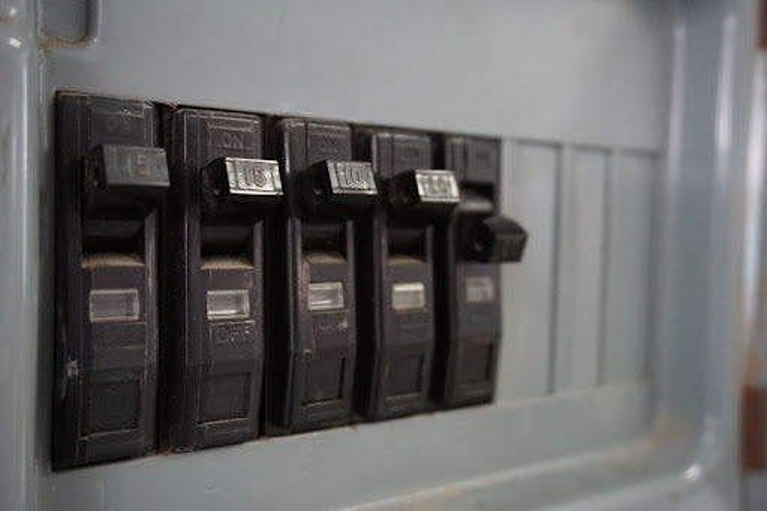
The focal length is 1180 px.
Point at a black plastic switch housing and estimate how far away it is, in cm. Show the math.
Pixel: (107, 279)
Edge pixels: (104, 459), (110, 99)
Size in pixels = √((110 - 104)² + (459 - 99)²) = 360 px
Physical size ≈ 5.8 cm
Depth = focal length × physical size / size in pixels = 1180 × 5.8 / 360 = 19.0 cm
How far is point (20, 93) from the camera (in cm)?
18.0
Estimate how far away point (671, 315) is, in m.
0.284
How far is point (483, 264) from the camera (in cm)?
23.6
